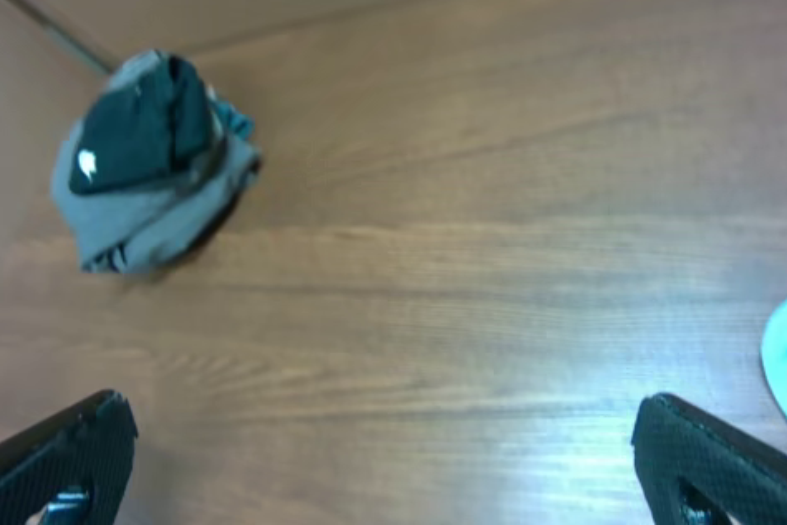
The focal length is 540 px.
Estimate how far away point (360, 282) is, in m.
0.574
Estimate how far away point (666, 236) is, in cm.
45.9
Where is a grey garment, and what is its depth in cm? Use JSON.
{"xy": [140, 226], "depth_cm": 67.1}
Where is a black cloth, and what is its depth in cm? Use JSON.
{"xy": [146, 133], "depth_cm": 65.2}
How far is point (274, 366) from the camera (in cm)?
56.9
